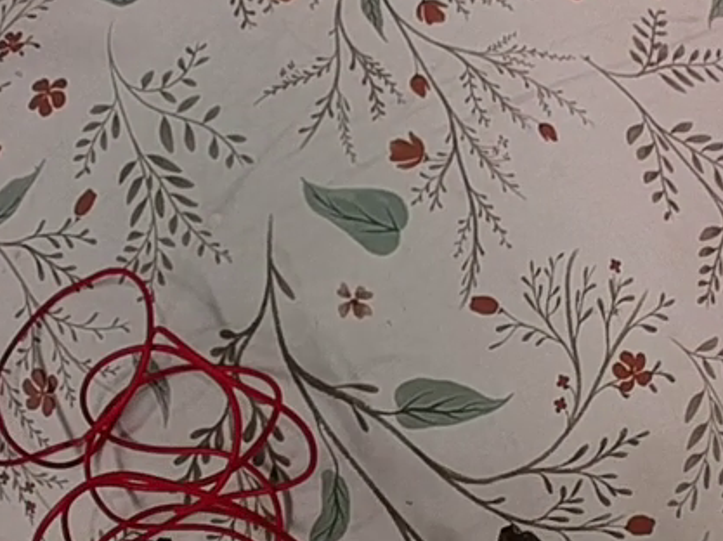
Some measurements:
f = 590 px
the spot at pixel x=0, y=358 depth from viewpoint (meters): 0.165
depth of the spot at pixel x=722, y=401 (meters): 0.163
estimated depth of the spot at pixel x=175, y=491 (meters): 0.157
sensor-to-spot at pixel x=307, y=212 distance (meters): 0.176
